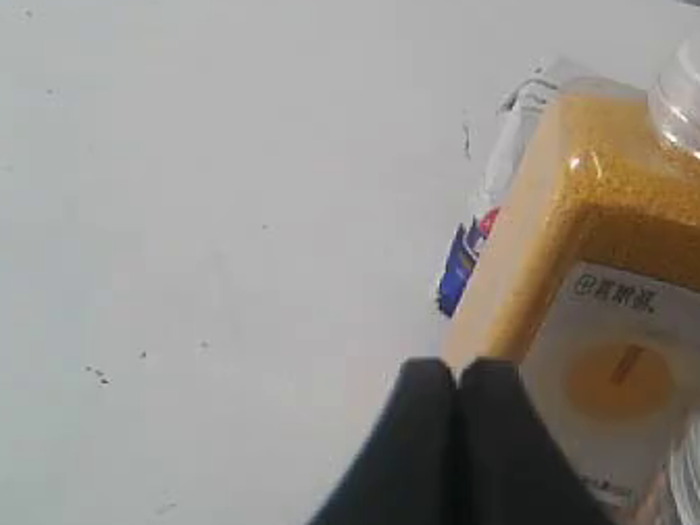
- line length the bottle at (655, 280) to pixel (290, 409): 0.146 metres
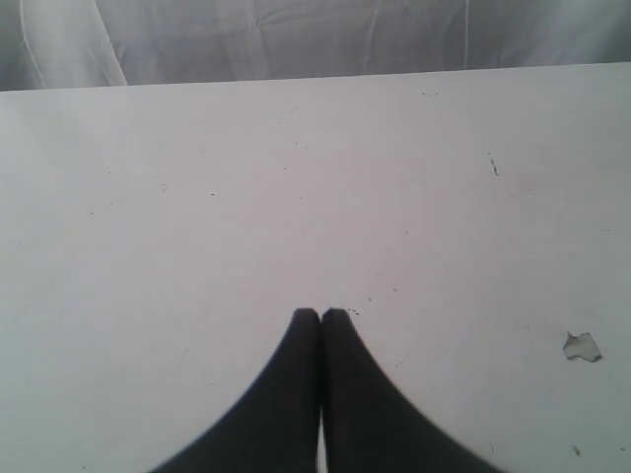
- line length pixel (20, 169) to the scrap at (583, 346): 0.559 metres
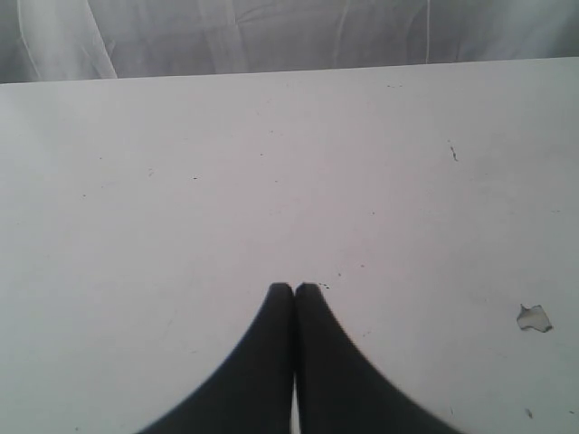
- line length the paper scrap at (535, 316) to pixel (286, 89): 0.446 metres
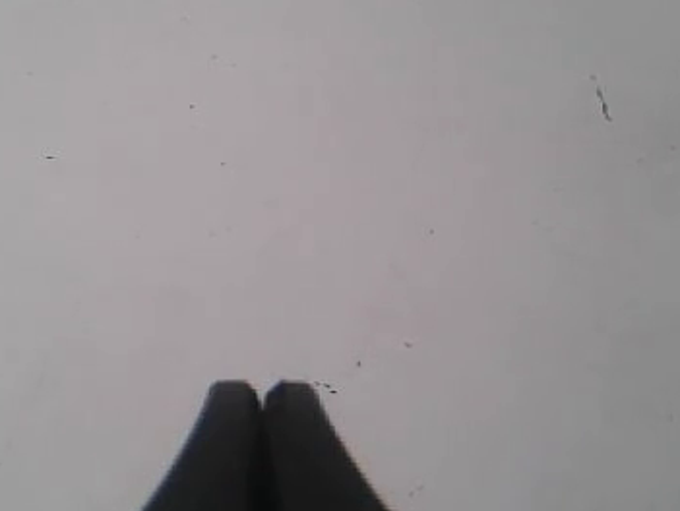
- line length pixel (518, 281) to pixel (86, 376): 0.168 metres
